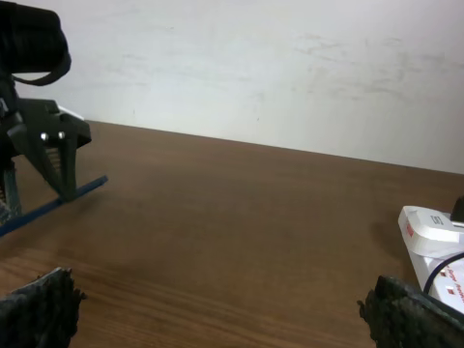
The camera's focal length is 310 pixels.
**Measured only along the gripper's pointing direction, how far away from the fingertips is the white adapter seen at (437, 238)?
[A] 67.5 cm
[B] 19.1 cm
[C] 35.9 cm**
[B]

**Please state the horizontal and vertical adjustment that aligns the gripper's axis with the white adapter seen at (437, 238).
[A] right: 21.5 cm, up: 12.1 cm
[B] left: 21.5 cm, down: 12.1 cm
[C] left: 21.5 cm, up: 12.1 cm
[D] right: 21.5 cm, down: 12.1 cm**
[D]

